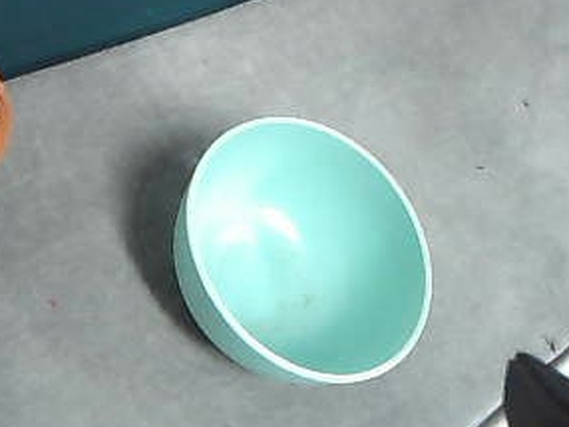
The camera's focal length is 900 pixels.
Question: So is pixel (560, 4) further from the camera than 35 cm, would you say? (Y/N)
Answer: Y.

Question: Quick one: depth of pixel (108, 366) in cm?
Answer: 37.7 cm.

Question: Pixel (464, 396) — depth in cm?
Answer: 47.2 cm.

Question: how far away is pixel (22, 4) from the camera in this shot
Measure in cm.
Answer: 42.2 cm.

